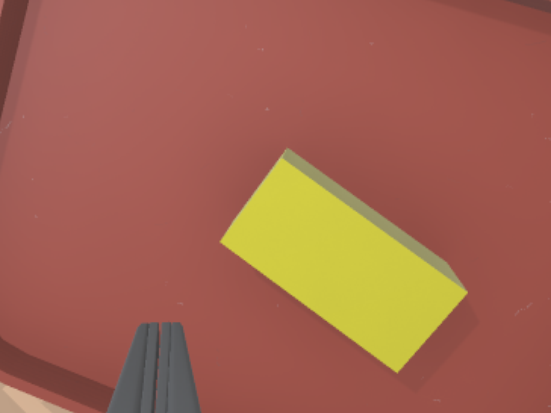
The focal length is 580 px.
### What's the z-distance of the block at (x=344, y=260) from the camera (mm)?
199 millimetres

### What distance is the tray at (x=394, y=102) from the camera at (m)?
0.22 metres

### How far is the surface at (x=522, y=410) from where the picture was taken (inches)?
9 inches

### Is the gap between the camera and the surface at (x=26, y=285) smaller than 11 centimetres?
no

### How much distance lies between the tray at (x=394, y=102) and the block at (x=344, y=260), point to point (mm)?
64 millimetres

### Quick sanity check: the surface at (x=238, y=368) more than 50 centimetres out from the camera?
no

